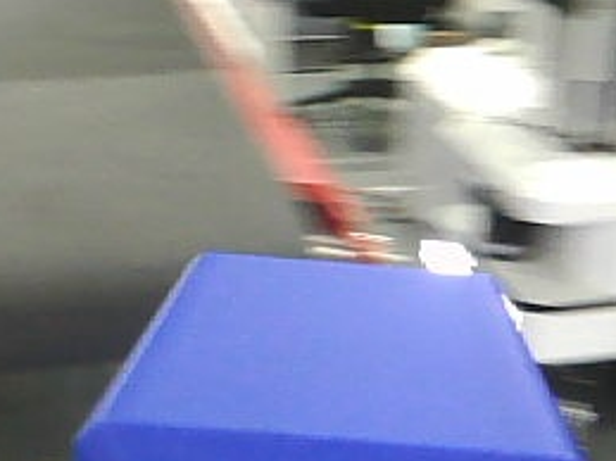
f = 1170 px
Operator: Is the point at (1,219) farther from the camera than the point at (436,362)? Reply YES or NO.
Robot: YES.
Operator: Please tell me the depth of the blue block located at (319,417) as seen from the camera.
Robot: 4.0 in.
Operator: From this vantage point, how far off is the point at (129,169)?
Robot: 43.1 in.
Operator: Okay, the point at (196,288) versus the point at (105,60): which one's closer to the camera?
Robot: The point at (196,288).
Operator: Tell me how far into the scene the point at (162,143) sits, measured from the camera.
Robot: 46.1 in.
